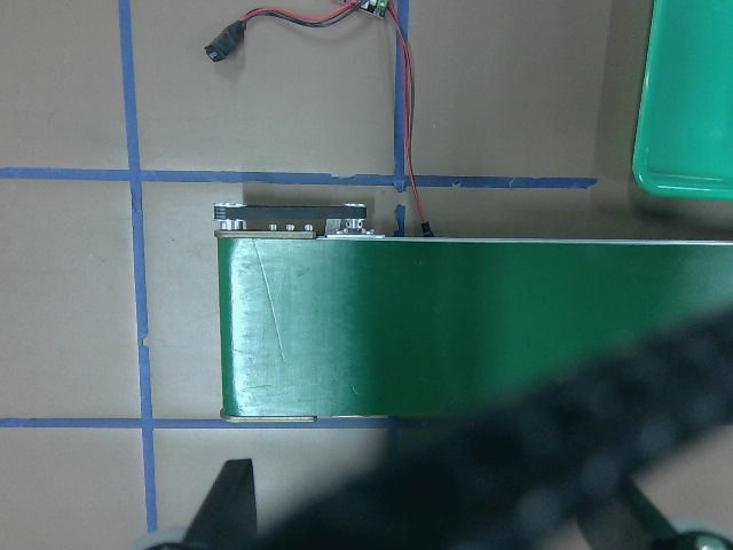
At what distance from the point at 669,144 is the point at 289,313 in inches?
14.95

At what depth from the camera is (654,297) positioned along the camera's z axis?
1.462 ft

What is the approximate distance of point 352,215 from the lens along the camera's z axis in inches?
17.73

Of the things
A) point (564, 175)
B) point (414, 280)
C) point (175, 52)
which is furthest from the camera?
point (564, 175)

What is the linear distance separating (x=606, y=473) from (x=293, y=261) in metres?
0.32

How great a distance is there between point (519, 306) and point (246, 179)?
10.45 inches

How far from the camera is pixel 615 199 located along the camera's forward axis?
500 millimetres

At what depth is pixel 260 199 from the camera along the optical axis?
19.19 inches

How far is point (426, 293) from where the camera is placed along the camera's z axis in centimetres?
43.6

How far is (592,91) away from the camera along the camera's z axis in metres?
0.48

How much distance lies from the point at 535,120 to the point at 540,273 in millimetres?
148

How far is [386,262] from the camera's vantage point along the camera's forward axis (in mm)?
430

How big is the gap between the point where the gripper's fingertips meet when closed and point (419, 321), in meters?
0.28

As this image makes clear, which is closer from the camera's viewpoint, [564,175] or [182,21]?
[182,21]

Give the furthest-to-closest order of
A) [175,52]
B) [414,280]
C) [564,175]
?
[564,175] > [175,52] > [414,280]

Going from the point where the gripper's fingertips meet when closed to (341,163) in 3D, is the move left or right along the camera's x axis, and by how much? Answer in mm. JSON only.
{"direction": "left", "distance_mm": 38}

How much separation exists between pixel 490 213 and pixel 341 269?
161 mm

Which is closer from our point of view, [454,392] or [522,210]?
[454,392]

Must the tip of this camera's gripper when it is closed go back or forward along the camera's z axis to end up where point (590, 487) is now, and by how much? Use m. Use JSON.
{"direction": "back", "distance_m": 0.024}

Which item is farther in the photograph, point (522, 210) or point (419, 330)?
point (522, 210)

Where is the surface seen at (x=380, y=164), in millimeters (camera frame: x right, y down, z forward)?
(10, -103, 486)

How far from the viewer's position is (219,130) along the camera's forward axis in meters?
0.48

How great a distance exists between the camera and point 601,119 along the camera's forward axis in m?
0.49

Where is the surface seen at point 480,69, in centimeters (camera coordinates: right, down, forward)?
(9.9, -18.6, 47.5)

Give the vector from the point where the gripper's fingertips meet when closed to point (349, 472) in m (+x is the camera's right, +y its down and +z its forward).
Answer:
(-0.032, 0.140, 0.375)

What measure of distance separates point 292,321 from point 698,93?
42.0 centimetres

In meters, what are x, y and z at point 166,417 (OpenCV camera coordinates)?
(-0.198, 0.137, 0.519)
